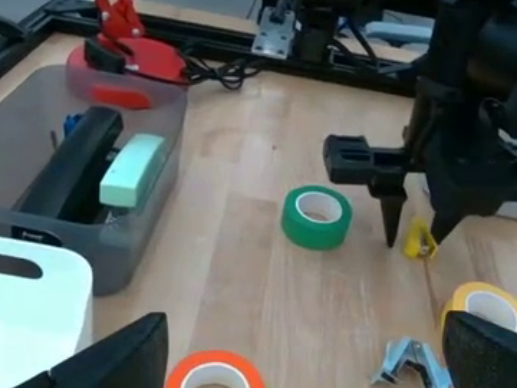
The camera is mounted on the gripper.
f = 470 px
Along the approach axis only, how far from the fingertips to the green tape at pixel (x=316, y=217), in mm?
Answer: 316 millimeters.
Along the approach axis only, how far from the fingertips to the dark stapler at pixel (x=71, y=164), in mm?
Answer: 276 millimeters.
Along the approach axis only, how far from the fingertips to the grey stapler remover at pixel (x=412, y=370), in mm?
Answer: 191 millimeters.
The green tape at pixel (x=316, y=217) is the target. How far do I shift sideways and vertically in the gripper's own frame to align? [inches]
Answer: Right: 1.6 inches, down: 2.6 inches.
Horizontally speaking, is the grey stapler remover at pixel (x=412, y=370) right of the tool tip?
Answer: Yes.
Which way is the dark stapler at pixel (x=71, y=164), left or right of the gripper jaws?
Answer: Left.
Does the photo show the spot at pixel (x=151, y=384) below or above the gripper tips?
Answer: Below.
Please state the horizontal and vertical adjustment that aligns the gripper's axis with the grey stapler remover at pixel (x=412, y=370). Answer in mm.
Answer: Right: 100 millimeters, down: 145 millimeters.
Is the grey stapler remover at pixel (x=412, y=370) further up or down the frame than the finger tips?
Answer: Down.
